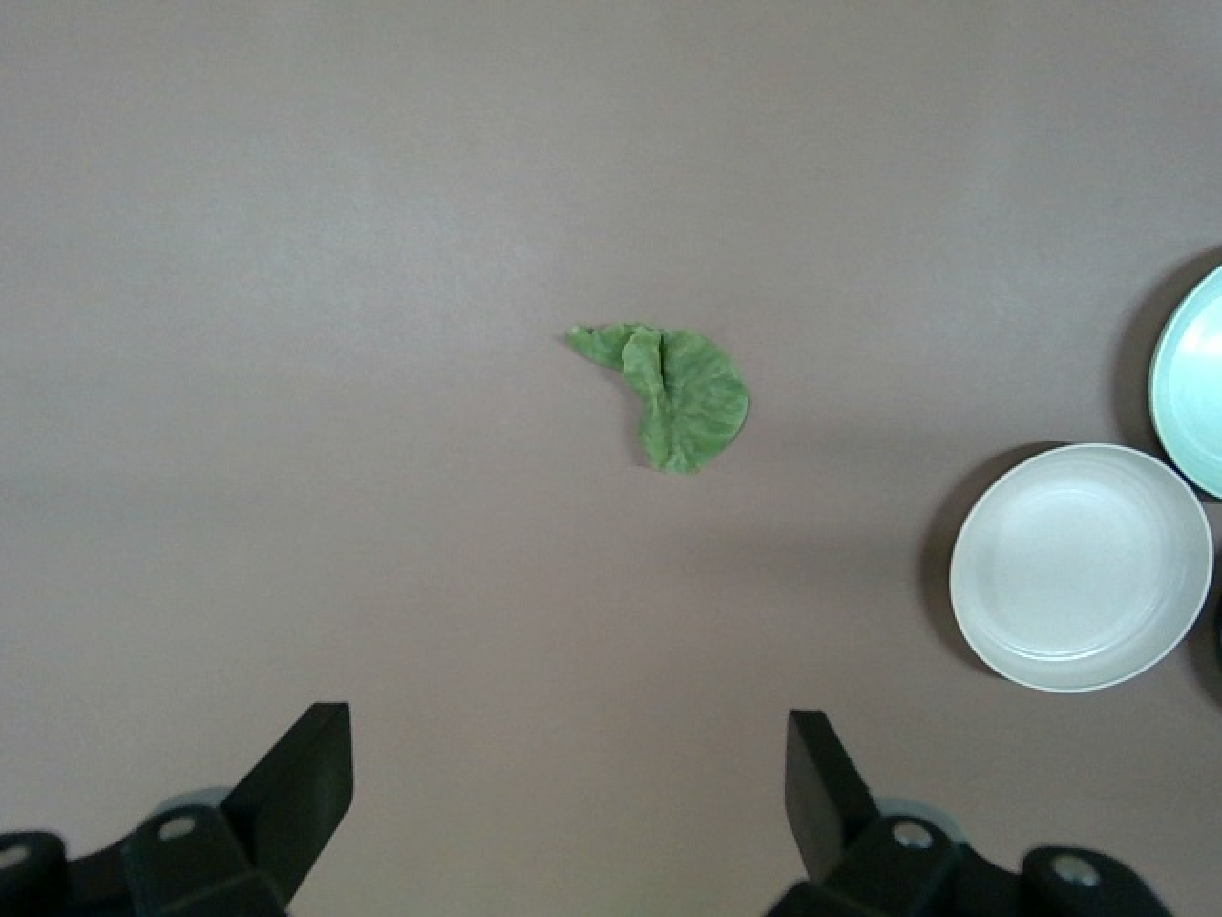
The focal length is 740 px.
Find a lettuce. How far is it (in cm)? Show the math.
Pixel: (673, 394)
Endpoints: (629, 323), (718, 454)
Size in the image = sqrt((718 - 629)**2 + (454 - 323)**2) = 158 px
Real size ~ 12.1 cm
Distance = focal length * real size / size in the image = 740 * 12.1 / 158 = 56.7 cm
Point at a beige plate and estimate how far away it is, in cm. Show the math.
Pixel: (1083, 564)
Endpoints: (1081, 444), (1081, 692)
Size in the image = 692 - 444 = 248 px
Real size ~ 19.9 cm
Distance = focal length * real size / size in the image = 740 * 19.9 / 248 = 59.4 cm
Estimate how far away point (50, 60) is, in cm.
53.8
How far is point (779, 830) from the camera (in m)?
0.63
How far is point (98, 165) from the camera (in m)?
0.55
